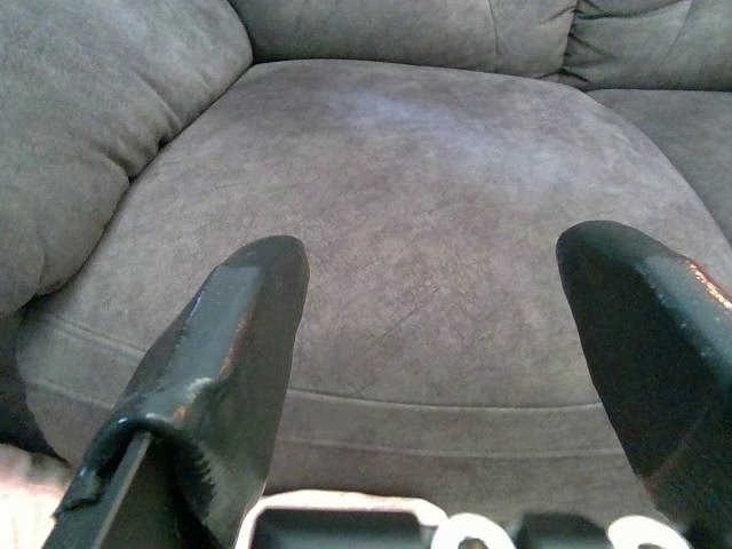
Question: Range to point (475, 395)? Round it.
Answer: 28 cm

